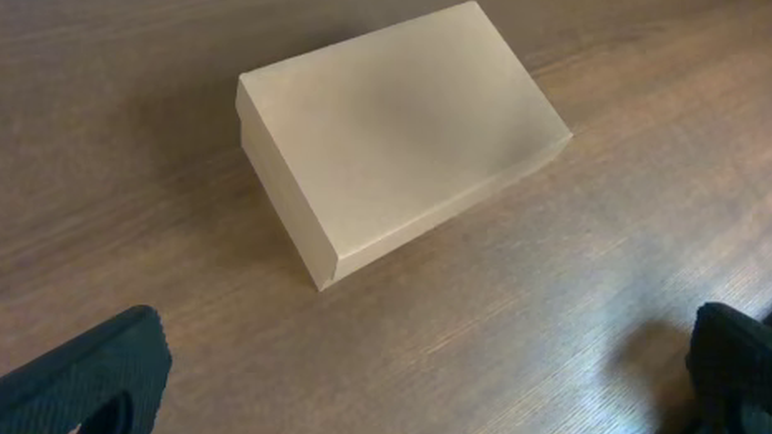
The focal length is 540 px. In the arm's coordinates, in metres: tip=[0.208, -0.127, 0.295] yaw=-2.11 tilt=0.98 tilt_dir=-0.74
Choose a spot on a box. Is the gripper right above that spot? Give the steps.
Box: pixel (403, 121)
Going straight down, the gripper lands at: (296, 405)
Offset right in the image ≈ 0.042 m
Offset up in the image ≈ 0.169 m
Image right, in the arm's axes = (cos(yaw), sin(yaw)) = (cos(-2.11), sin(-2.11)) = (-0.513, -0.858)
Image up, in the arm's axes = (-sin(yaw), cos(yaw)) = (0.858, -0.513)
Move = offset right · image right + offset up · image up = 0.042 · (-0.513, -0.858) + 0.169 · (0.858, -0.513) = (0.123, -0.123) m
New position = tip + move = (0.208, -0.127) + (0.123, -0.123) = (0.331, -0.250) m
Length of the move = √(0.123² + (-0.123)²) = 0.174 m
Lined up (within 0.02 m)? 0.174 ≥ 0.02, so no
